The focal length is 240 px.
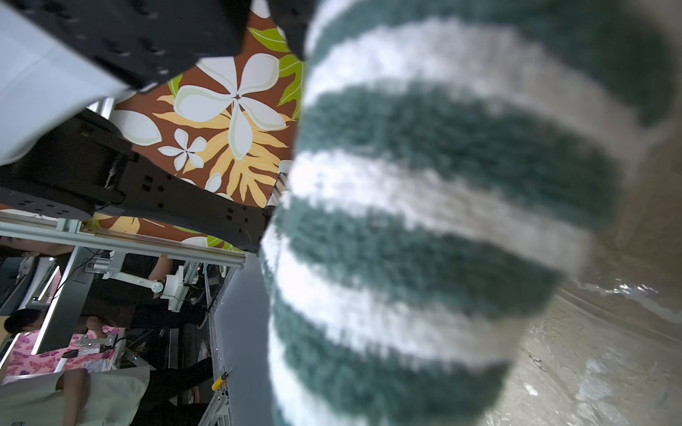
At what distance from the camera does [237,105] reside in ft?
1.955

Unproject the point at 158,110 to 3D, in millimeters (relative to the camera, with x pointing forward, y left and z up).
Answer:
(522, 395, 209)

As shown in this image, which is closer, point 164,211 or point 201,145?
point 164,211

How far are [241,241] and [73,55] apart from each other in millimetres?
308

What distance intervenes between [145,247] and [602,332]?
83.0 cm

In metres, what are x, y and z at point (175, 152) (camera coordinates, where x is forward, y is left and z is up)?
(0.575, 0.394, 0.136)

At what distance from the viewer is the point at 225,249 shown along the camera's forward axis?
74.8 cm

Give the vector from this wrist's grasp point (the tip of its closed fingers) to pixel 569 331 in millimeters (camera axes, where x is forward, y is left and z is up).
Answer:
(117, -205, -48)

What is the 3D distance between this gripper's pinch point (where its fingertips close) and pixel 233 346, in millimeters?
741

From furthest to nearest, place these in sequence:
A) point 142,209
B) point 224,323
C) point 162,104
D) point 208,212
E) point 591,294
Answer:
point 224,323 → point 162,104 → point 208,212 → point 142,209 → point 591,294

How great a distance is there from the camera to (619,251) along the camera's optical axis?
0.202 metres

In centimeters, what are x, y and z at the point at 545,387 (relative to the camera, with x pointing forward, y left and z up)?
(21.5, -18.7, -14.8)

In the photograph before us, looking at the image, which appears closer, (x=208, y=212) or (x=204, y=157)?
(x=208, y=212)

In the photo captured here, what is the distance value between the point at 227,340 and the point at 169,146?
54.1 centimetres

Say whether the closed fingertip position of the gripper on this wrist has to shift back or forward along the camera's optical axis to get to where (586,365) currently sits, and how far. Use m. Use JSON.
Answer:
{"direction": "forward", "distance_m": 0.106}

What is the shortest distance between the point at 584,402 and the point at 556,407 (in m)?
0.021

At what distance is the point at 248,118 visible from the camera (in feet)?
2.038

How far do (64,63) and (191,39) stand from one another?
0.203 ft

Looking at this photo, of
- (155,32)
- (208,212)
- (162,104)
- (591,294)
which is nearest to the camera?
(155,32)

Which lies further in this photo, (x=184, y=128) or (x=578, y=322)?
(x=184, y=128)

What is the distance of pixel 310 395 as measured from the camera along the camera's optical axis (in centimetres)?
6.1

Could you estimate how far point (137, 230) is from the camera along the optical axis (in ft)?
2.008

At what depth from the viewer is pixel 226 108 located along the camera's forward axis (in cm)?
58.7

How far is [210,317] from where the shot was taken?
878 millimetres

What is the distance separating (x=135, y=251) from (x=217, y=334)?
1.202 feet

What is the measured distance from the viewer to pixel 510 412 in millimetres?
229

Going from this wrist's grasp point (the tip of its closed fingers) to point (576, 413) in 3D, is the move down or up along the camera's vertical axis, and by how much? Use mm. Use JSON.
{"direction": "down", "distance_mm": 106}
